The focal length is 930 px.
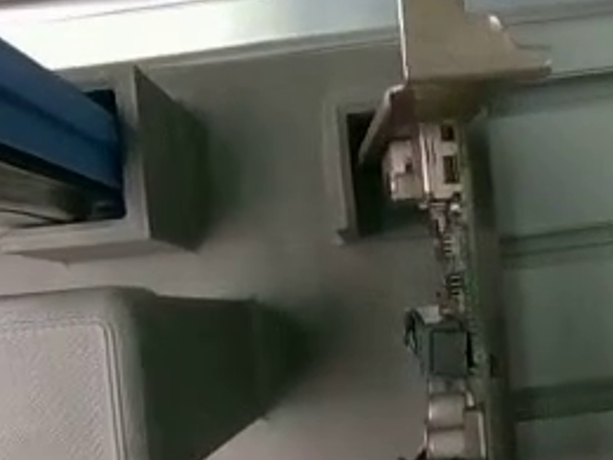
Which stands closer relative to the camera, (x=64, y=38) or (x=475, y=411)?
(x=475, y=411)

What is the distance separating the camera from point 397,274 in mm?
239

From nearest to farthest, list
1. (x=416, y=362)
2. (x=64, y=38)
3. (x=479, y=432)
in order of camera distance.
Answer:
(x=479, y=432), (x=416, y=362), (x=64, y=38)

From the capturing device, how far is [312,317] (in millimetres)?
241

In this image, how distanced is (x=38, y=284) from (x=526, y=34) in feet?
0.47

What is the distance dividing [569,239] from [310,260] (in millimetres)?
68

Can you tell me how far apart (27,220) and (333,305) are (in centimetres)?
7.9

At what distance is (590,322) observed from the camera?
235 millimetres

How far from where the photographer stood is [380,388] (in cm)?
23.8

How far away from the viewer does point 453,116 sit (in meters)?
0.15

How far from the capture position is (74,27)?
0.26m

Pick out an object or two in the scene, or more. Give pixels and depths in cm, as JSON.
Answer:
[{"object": "grey block", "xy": [43, 430], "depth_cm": 10.1}, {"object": "gpu", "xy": [449, 380], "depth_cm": 16.6}]

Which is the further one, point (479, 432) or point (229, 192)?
point (229, 192)

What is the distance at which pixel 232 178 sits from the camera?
0.808ft

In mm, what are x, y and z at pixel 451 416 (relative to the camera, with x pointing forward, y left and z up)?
(164, -26, -34)

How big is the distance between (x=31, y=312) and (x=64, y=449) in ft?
0.05

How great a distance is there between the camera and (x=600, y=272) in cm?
23.5

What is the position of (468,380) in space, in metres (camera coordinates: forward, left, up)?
(0.164, -0.029, -0.027)
